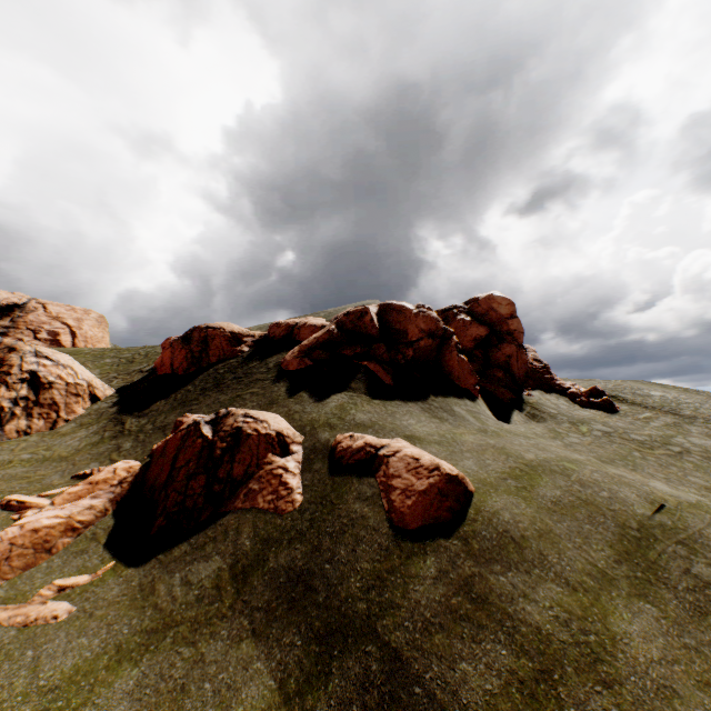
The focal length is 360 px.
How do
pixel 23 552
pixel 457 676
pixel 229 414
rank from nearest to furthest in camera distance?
pixel 457 676
pixel 23 552
pixel 229 414

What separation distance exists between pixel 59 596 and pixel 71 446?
1047 cm

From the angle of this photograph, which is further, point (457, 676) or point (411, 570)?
point (411, 570)

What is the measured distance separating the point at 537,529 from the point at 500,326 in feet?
69.0

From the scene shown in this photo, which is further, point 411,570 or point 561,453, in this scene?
point 561,453

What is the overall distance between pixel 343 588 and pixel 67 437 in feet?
58.8

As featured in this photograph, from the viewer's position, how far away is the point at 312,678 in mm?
7113

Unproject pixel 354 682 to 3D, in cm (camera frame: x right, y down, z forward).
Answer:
(-1, 633, 688)

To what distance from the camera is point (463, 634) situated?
7.39 meters

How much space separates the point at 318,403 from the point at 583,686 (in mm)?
11925

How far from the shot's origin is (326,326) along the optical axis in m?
22.4

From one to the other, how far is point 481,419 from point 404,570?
11178 millimetres

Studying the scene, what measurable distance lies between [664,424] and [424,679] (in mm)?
25382

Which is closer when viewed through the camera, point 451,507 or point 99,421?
point 451,507

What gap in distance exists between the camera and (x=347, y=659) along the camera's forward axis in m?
7.25

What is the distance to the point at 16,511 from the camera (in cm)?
1267

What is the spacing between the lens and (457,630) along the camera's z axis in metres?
7.46

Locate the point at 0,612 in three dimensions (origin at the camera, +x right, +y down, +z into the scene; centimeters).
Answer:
(-874, 634, 876)

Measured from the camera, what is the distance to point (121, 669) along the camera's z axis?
7598mm

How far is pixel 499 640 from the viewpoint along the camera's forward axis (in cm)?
729

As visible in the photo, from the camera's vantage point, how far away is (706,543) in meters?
10.4

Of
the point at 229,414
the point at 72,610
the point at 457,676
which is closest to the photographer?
the point at 457,676

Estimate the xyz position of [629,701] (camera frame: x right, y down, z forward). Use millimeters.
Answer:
(5016, 6339, 6512)
